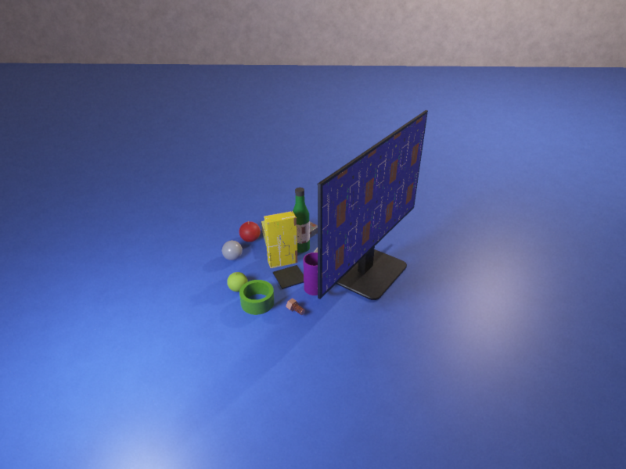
Operator: How far does the bottle at <302, 221> sit from the monitor at <368, 213> (m)? Number only.
Robot: 0.28
Operator: How far does the ball at <232, 250> sit from the point at <605, 137> (m)? Number only.
Robot: 2.03
Operator: How far does the point at <280, 230> sit from the mug at <311, 273> (m)? Number only.
Robot: 0.18
